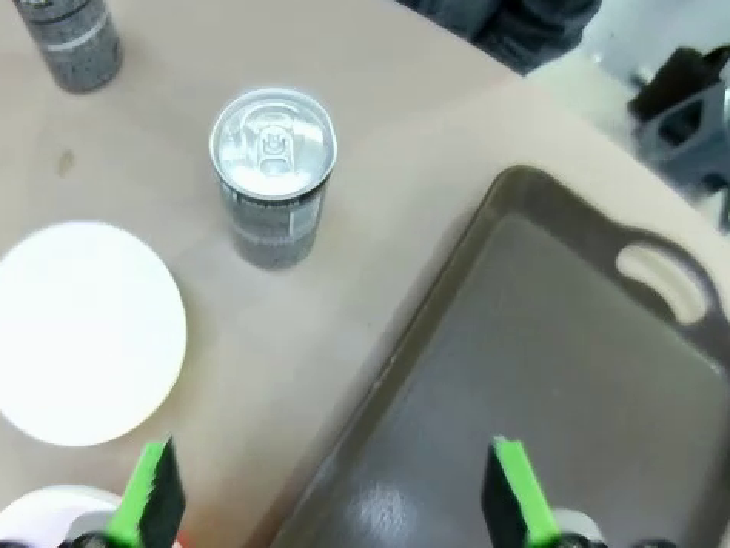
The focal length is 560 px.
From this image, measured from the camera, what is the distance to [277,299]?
0.32m

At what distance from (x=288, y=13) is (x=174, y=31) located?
0.269 feet

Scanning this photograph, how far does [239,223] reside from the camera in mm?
254

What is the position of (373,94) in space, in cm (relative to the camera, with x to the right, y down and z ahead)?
(0.7, -12.0, 36.3)

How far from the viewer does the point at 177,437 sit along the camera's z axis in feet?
0.95

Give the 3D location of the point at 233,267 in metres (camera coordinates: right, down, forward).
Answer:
(-0.076, -0.004, 0.319)

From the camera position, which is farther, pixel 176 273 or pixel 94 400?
pixel 176 273

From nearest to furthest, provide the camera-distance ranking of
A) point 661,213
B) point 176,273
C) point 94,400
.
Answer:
point 94,400 < point 176,273 < point 661,213

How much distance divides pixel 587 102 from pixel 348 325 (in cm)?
149.1

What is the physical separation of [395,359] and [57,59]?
0.876 feet

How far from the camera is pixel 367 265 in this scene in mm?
333

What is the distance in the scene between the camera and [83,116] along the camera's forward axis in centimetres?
32.6

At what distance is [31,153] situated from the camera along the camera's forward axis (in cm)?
31.4

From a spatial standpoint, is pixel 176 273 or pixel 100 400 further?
pixel 176 273

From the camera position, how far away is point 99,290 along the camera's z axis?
0.27 meters

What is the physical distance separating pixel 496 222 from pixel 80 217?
260 mm

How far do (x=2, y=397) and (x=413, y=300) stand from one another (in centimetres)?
23.9

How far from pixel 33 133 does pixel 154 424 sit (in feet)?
0.68

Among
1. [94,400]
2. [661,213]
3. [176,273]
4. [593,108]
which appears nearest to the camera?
[94,400]

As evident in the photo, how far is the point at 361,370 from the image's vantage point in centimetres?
31.7

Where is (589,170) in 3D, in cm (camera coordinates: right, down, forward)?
(16.3, -7.6, 37.9)

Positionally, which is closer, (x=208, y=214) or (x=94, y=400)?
(x=94, y=400)

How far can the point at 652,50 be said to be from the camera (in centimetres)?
154.9
